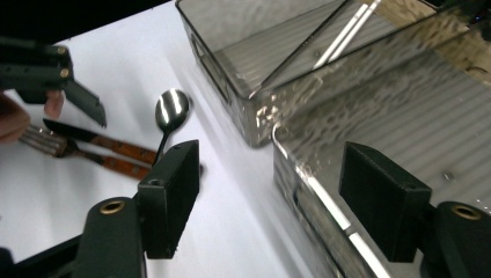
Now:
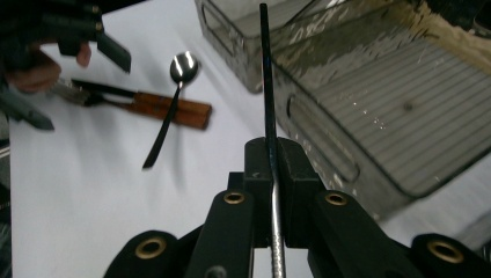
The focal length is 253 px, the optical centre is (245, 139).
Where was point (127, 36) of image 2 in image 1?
[111, 61]
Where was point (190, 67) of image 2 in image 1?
[177, 112]
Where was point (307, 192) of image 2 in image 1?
on the gripper
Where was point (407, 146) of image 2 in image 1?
hidden
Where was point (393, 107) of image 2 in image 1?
[429, 174]
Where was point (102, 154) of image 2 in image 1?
[71, 226]
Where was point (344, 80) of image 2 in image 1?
[366, 132]
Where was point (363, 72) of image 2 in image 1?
[390, 120]
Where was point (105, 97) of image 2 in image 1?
[80, 147]
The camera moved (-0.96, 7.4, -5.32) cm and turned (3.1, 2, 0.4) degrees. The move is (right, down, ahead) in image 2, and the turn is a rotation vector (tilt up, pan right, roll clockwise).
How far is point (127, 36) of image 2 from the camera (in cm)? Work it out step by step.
Match in image 1: (111, 61)
Lens distortion: small
Without the rotation = (111, 61) rotated by (-3.1, -2, -0.4) degrees = (101, 75)
Disparity in y = 75 - 36 = 39 px
Pixels from centre = 75 - 139 = -64 px
Depth = (focal length × move down - pixels from centre × move ahead) / disparity = (253 × 7.4 - (-64) × (-5.32)) / 39 = (1872.2 - 340.48) / 39 = 1531.72 / 39 = 39.3 cm
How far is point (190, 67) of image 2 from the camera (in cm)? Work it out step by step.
Match in image 1: (177, 112)
Lens distortion: small
Without the rotation = (177, 112) rotated by (-3.1, -2, -0.4) degrees = (168, 126)
Disparity in y = 126 - 67 = 59 px
Pixels from centre = 126 - 139 = -13 px
Depth = (focal length × move down - pixels from centre × move ahead) / disparity = (253 × 7.4 - (-13) × (-5.32)) / 59 = (1872.2 - 69.16) / 59 = 1803.04 / 59 = 30.6 cm
